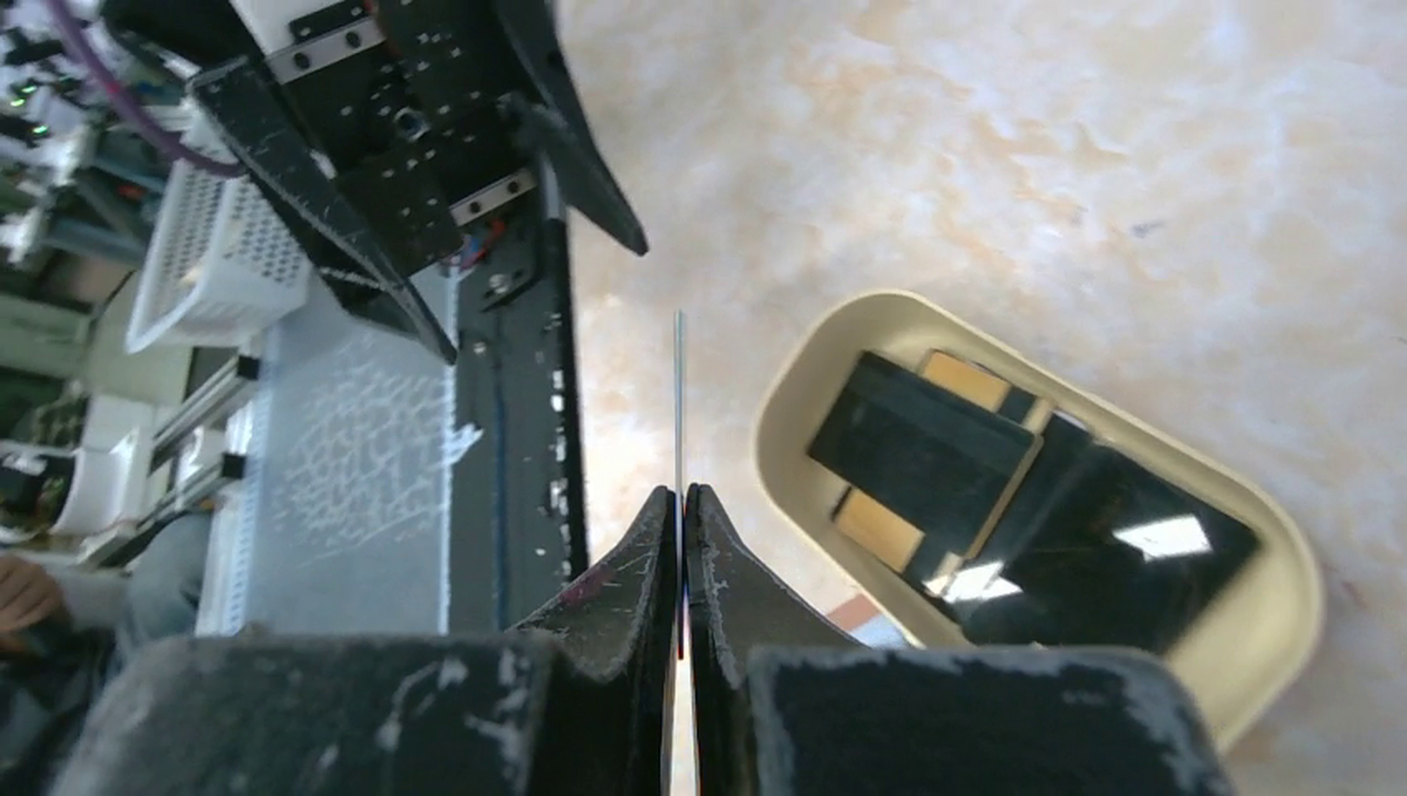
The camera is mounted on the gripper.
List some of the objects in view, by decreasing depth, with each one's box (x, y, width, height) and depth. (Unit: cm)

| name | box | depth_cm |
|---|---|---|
| white plastic basket | [126, 118, 184, 235] | 69.2 |
| beige plastic tray | [755, 292, 569, 458] | 21.2 |

